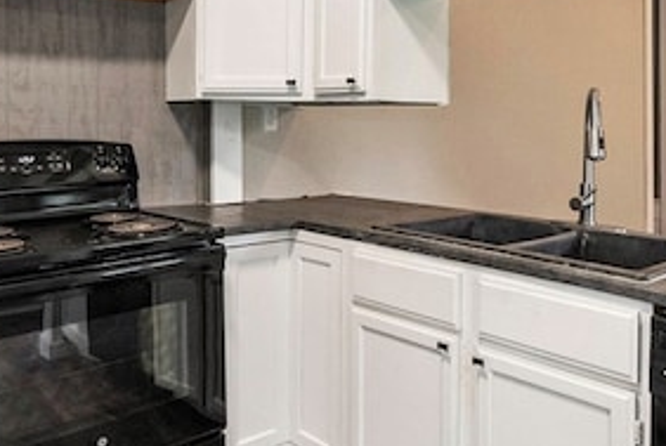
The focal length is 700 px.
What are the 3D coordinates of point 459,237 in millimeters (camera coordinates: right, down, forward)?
(425, 43, 2369)

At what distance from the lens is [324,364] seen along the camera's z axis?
7.93 ft

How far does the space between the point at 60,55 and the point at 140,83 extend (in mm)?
321

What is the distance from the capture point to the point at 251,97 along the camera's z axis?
102 inches

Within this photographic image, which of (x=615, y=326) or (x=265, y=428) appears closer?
(x=615, y=326)

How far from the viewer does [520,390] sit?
179 centimetres

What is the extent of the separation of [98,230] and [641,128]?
306 centimetres

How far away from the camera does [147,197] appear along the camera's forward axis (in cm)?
281

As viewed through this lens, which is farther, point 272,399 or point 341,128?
point 341,128

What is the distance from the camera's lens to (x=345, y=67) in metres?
2.39

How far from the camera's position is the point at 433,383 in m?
2.03

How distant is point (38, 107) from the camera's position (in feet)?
8.20

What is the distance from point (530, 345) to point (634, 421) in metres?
0.29

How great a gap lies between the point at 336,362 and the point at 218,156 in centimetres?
102

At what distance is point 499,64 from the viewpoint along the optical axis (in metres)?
3.71

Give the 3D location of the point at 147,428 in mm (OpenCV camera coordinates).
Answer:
(-538, 592, 2103)

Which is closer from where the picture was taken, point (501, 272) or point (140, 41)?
point (501, 272)

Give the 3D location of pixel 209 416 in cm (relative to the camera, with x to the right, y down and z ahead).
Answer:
(-39, 60, 225)

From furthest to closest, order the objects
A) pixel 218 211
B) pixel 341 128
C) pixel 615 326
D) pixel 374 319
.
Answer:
pixel 341 128 > pixel 218 211 > pixel 374 319 > pixel 615 326

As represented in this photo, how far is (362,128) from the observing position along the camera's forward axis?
3.33 m

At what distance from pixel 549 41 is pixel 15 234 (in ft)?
9.61

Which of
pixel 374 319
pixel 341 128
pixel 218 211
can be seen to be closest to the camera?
pixel 374 319

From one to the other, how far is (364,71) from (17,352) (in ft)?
4.42
